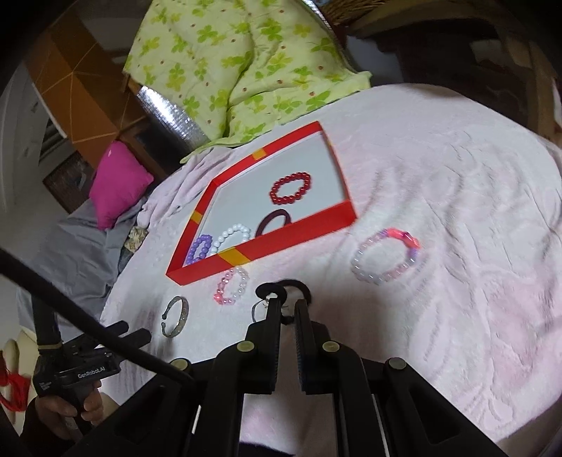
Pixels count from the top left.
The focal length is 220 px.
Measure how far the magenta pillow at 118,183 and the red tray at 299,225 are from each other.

around 98.6 centimetres

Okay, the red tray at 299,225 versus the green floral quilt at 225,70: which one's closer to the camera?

the red tray

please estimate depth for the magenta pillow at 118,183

around 73.9 centimetres

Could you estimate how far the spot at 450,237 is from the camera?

around 13.5 centimetres

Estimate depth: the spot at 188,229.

around 35.1 centimetres

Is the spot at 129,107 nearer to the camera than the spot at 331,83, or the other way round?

the spot at 331,83

